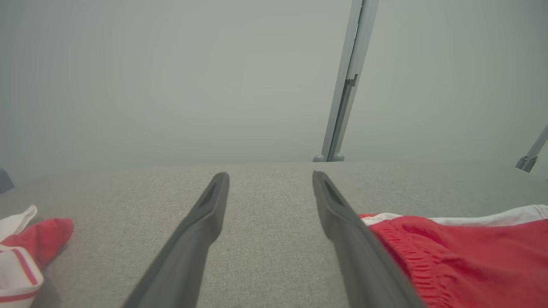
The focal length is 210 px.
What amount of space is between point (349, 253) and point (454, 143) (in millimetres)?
1012

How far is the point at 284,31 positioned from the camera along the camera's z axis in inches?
20.58

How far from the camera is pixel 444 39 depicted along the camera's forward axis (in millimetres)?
599

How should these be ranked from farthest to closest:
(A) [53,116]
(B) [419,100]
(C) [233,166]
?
(B) [419,100] → (A) [53,116] → (C) [233,166]

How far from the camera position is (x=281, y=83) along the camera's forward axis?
58.5 cm

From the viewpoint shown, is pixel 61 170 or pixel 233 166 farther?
pixel 61 170

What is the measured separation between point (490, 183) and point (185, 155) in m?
0.724

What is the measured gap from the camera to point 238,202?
280 millimetres

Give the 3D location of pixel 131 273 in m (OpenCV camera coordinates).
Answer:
(-0.128, 0.099, 0.184)

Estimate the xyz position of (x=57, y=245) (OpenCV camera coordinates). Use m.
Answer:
(-0.210, 0.081, 0.194)

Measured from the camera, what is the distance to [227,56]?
52.5cm

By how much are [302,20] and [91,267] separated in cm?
61.4

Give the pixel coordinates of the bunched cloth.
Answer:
(26, 252)

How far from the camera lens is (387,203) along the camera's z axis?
0.970 feet

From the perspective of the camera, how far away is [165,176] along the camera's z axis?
338 millimetres

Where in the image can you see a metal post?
(345, 85)

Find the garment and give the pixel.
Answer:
(462, 261)

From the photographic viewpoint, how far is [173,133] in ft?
1.933

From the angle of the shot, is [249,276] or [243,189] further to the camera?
[243,189]

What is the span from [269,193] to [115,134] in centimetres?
50.6
